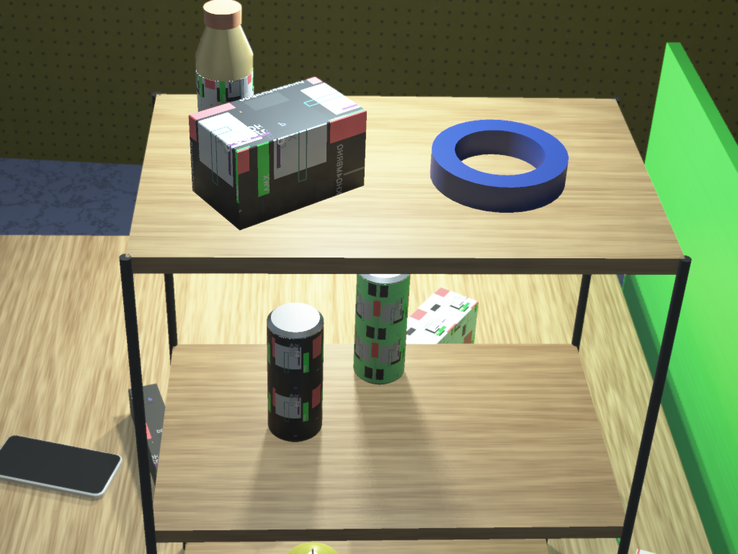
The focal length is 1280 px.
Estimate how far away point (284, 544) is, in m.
1.525
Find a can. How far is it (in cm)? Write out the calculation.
Position in the image: (295, 371)
Endpoints: (267, 372), (322, 372)
Size in the image = 322 - 267 = 55 px
Real size ≈ 5.1 cm
Distance = focal length * real size / size in the image = 1280 * 5.1 / 55 = 118.7 cm
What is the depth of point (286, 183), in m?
1.012
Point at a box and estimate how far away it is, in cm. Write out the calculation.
Position in the image: (277, 151)
Endpoints: (192, 179), (365, 127)
Size in the image = sqrt((365 - 192)^2 + (179 - 127)^2) = 181 px
Real size ≈ 14.6 cm
Distance = focal length * real size / size in the image = 1280 * 14.6 / 181 = 103.2 cm
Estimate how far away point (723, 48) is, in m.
3.675
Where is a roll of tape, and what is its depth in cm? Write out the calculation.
Position in the image: (498, 186)
Endpoints: (431, 158), (565, 173)
Size in the image = sqrt((565 - 431)^2 + (173 - 158)^2) = 135 px
Real size ≈ 11.1 cm
Distance = focal length * real size / size in the image = 1280 * 11.1 / 135 = 105.2 cm
